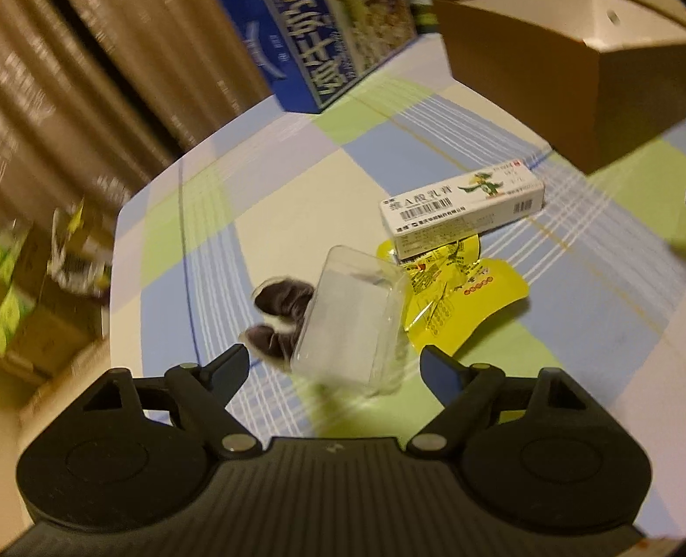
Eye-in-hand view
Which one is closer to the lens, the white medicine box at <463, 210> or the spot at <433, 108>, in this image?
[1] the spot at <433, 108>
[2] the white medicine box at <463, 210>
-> [2]
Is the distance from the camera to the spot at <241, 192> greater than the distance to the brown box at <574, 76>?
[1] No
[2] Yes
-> [2]
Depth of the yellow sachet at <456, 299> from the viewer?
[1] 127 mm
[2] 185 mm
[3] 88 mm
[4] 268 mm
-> [2]
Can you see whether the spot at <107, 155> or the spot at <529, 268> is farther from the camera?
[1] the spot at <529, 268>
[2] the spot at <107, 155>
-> [2]
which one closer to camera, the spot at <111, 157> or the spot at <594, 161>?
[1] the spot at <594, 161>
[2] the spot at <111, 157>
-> [1]
